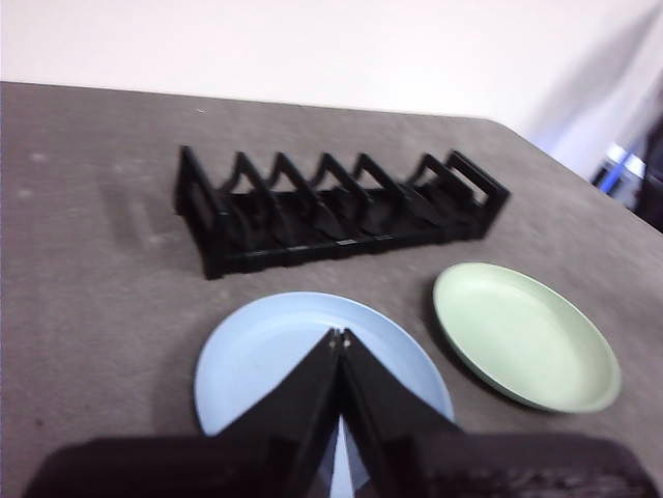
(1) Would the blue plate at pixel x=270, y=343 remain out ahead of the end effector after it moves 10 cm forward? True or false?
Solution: True
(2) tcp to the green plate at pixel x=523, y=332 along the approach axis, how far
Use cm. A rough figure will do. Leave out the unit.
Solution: 34
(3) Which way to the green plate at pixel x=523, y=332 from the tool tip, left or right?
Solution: right
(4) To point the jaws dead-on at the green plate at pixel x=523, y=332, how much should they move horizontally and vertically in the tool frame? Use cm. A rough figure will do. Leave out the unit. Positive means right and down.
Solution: (20, 20)
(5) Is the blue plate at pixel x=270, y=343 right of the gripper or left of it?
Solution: left
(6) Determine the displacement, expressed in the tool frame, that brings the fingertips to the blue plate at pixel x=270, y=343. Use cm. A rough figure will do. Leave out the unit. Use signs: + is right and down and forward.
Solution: (-6, 15, 24)
